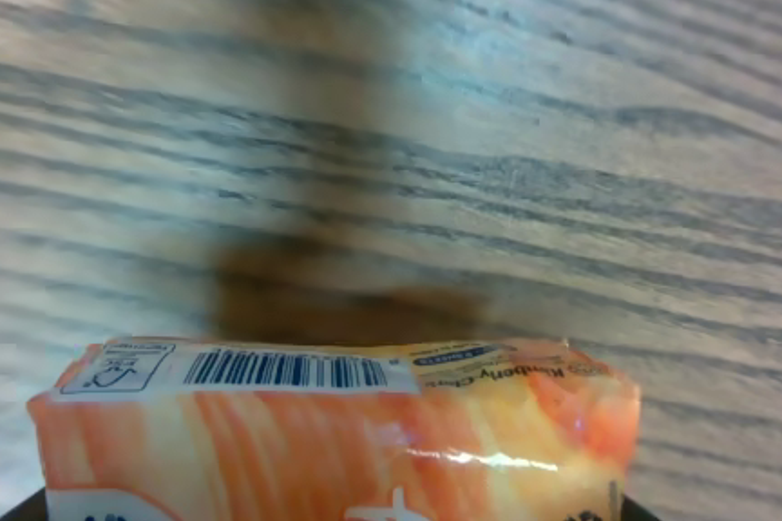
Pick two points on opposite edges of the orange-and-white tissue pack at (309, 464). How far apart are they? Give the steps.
True size ~ 7.2 cm
Endpoints: (42, 464), (629, 464)
Size in pixels = 629 - 42 = 587 px
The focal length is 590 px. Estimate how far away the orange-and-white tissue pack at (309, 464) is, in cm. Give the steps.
Distance = focal length * true size / size in pixels = 590 * 7.2 / 587 = 7.2 cm
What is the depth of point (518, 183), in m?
0.114
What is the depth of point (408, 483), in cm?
7.0
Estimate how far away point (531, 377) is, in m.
0.075
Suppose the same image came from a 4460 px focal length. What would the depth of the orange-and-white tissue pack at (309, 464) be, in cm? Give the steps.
Distance = focal length * true size / size in pixels = 4460 * 7.2 / 587 = 54.7 cm
